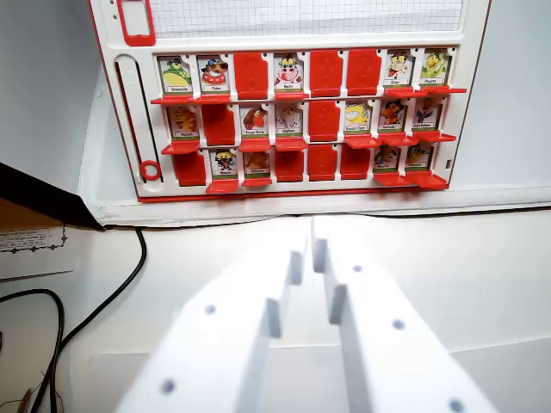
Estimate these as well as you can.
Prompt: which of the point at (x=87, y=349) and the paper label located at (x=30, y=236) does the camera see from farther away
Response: the paper label located at (x=30, y=236)

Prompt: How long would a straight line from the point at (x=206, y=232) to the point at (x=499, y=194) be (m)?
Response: 0.310 meters

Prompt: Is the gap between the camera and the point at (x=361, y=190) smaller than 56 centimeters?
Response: yes

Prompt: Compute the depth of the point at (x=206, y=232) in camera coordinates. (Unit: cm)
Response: 30.9 centimeters

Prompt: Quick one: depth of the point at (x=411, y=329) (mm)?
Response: 58 millimeters

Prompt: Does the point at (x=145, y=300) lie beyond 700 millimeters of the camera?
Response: no

